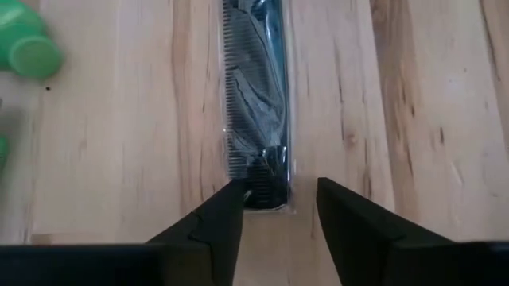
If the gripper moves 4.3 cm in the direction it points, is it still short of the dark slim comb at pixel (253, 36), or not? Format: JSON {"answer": false}
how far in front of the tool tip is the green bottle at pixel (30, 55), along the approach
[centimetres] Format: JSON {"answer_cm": 4.0}
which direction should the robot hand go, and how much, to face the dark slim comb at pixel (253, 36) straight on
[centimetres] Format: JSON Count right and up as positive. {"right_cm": -1.3, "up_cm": 6.0}
